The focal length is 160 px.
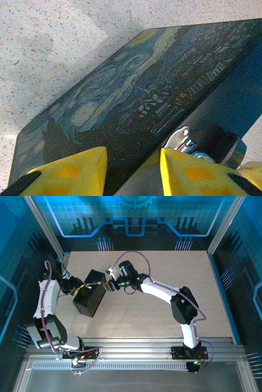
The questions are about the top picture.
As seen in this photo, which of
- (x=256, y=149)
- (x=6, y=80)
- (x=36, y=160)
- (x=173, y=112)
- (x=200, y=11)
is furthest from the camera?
(x=256, y=149)

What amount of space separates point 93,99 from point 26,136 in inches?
3.99

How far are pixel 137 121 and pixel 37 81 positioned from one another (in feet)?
0.55

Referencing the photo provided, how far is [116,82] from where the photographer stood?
16.6 cm

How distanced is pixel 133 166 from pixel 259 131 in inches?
28.46

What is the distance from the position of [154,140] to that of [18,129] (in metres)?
0.21

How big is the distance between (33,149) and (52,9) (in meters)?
0.17

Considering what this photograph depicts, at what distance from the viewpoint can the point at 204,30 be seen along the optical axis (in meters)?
0.15

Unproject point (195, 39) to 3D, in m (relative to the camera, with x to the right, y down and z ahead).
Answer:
(0.060, -0.055, 0.148)

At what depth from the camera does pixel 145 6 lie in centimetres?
25.1

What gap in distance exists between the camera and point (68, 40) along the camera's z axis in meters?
0.21

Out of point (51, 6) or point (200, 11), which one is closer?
point (51, 6)

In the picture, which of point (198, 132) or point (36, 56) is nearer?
point (198, 132)

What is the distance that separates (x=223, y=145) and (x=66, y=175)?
0.11 meters

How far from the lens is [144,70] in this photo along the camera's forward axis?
0.15 m

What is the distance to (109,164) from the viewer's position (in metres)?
0.10

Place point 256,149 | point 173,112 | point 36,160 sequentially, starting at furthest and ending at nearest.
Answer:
point 256,149, point 36,160, point 173,112

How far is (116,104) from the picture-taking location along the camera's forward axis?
138 mm

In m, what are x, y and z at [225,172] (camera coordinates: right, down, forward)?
(0.039, 0.031, 0.064)

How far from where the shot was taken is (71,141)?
133 millimetres

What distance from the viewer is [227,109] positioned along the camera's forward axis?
116mm

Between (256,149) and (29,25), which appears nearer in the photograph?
(29,25)

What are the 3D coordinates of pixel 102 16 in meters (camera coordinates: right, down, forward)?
(-0.041, -0.116, 0.225)
